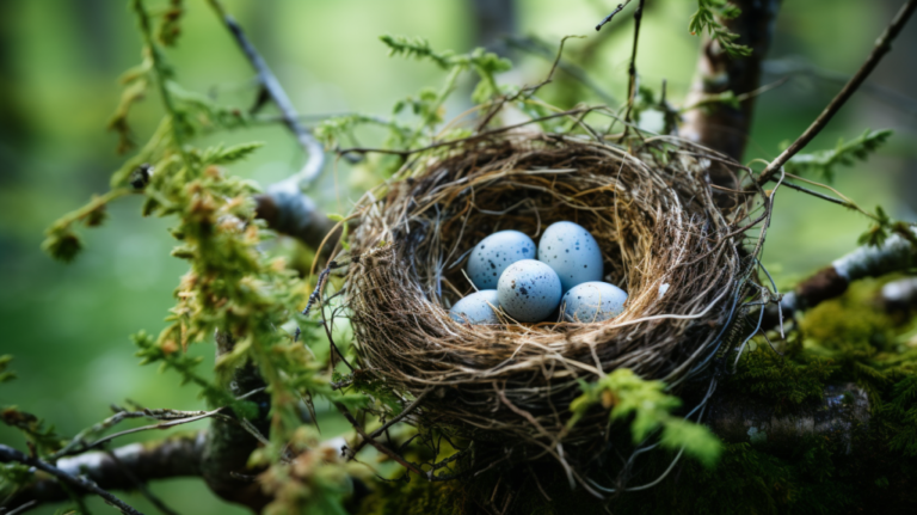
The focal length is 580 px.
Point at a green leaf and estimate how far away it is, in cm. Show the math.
Position in the image: (838, 154)
Edge pixels: (787, 171), (892, 133)
Apparent size = √((892 − 787)² + (171 − 133)²) = 112 px
True size ≈ 4.5 cm
Depth = focal length × true size ÷ apparent size = 580 × 4.5 ÷ 112 = 23.3 cm
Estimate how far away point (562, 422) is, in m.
0.17
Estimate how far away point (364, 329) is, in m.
0.21
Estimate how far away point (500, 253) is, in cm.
25.7
